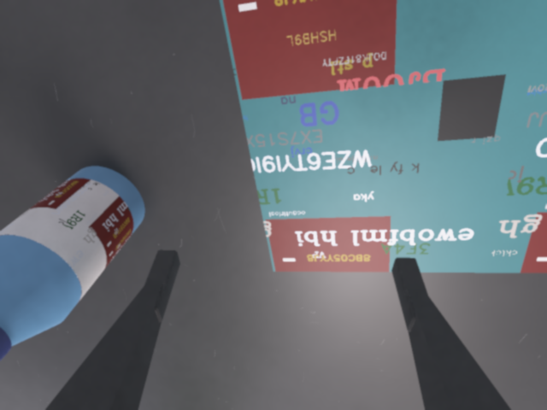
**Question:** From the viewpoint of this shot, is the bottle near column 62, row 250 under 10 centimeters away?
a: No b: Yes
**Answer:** a

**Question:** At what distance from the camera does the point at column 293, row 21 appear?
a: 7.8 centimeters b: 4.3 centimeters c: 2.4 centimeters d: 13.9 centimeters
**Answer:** d

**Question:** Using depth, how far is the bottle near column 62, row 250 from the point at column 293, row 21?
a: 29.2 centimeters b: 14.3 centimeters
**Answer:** b

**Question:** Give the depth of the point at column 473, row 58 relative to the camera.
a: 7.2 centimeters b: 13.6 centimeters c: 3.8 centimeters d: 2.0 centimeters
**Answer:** b

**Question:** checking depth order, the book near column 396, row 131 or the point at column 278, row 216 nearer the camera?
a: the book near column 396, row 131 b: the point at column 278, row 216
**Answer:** a

